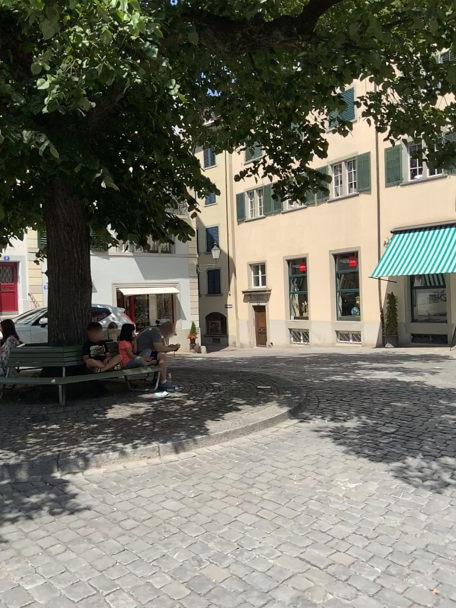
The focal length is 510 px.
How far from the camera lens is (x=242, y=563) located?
2.73 m

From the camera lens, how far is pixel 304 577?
2611 mm

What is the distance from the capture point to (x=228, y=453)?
4.39m

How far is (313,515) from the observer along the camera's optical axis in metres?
3.25

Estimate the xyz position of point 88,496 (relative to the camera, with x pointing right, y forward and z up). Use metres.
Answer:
(-1.01, 3.62, -1.39)

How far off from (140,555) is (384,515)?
1.55 metres

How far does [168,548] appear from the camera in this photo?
288 centimetres

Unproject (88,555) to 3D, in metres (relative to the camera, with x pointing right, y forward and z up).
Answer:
(-0.79, 2.83, -1.42)

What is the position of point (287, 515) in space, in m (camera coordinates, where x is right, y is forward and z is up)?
(0.38, 3.25, -1.37)

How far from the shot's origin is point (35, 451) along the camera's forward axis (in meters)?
4.55

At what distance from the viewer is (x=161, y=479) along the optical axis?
3850 mm

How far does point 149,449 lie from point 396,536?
2305 millimetres

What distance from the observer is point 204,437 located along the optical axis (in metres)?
4.88

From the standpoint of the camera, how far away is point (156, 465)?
13.6 feet
